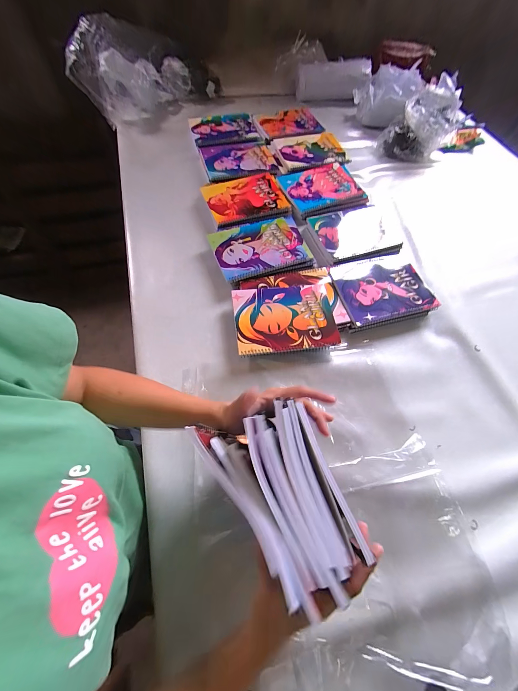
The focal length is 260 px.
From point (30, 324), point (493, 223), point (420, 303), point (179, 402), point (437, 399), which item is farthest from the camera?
point (493, 223)

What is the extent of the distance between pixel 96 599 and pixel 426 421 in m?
0.504

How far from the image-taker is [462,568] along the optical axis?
0.374 metres

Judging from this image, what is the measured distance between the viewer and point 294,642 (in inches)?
13.11

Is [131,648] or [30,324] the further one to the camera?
[131,648]

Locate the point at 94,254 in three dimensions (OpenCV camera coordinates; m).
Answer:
(-0.850, -0.468, 1.370)

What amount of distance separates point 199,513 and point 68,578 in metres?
0.234

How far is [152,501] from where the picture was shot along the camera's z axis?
39.4cm

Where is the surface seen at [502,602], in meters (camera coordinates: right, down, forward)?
(0.332, 0.350, 0.361)

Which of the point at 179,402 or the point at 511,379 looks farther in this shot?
the point at 511,379

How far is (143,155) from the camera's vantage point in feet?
2.603

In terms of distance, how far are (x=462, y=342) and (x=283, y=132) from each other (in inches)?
30.55

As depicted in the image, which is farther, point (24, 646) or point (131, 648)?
point (131, 648)

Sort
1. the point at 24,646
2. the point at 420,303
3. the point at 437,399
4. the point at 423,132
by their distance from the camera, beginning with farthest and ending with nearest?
1. the point at 423,132
2. the point at 420,303
3. the point at 437,399
4. the point at 24,646

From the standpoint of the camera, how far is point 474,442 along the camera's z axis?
45.7 cm

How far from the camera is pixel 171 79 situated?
0.833m

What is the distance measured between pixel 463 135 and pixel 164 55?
963 millimetres

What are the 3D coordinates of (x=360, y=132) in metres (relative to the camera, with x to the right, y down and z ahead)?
(0.343, -0.718, 0.891)

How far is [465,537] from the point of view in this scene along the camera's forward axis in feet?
1.287

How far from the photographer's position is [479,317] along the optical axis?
57.5cm

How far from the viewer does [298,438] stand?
0.878ft

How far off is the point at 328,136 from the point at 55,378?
0.959 m

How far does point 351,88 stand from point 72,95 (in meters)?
1.015
